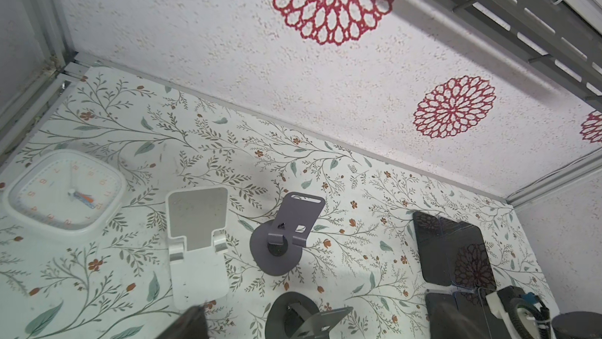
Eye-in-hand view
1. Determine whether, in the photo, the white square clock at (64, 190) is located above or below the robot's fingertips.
Above
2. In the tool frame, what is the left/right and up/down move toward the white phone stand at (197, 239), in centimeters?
15.6 cm to the left, then 11.7 cm down
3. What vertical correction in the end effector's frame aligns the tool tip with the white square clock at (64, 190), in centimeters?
6.0 cm down
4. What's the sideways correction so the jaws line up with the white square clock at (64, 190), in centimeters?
30.2 cm to the left
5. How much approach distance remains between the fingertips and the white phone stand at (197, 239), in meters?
About 0.179 m
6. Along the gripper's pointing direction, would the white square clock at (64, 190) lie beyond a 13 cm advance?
Yes
